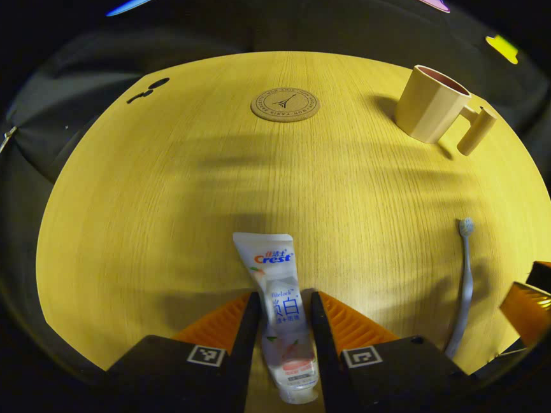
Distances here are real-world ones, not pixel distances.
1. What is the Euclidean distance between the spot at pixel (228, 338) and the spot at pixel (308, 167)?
17.4 centimetres
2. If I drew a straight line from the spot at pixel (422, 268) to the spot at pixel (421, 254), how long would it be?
1.5 centimetres
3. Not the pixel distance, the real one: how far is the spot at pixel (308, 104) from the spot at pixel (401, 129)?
13.3 centimetres
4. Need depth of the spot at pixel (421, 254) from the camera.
14.6 centimetres
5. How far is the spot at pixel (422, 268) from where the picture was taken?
14.1 centimetres
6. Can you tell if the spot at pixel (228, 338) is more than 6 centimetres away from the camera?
yes
